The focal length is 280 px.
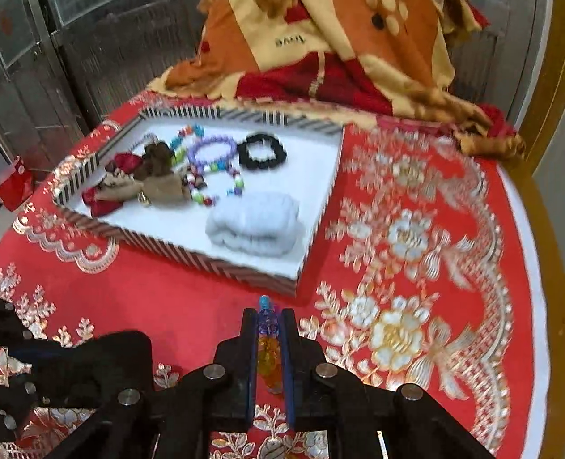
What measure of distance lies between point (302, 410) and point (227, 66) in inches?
22.67

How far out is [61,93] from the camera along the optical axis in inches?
32.72

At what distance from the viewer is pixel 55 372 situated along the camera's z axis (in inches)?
4.16

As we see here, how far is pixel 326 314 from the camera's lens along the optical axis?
22.2 centimetres

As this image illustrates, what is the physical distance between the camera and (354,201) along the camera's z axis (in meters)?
0.302

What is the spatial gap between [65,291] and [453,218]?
1.498 feet

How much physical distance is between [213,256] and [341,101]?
0.360 meters

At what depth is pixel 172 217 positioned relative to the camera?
0.290m

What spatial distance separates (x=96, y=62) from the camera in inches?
30.24

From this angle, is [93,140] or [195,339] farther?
[93,140]

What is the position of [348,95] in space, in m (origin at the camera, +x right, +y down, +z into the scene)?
(0.117, -0.231, 0.429)

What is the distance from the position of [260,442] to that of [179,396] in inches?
5.74

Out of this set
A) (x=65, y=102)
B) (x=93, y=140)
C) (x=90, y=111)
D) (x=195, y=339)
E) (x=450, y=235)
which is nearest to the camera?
(x=195, y=339)

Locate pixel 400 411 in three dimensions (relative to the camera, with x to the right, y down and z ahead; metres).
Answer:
(0.034, 0.050, 0.060)

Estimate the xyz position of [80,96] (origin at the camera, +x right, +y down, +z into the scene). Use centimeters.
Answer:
(-92.1, -64.8, 91.9)

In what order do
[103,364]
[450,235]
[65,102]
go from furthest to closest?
[65,102] → [450,235] → [103,364]

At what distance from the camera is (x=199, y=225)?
0.925 feet

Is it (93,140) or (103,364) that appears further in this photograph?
(93,140)

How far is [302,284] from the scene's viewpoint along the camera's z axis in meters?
0.241

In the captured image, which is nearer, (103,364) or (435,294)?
(103,364)

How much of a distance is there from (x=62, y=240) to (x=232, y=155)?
25.7 cm

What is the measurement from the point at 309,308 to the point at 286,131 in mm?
246

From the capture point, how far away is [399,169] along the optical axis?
1.105ft
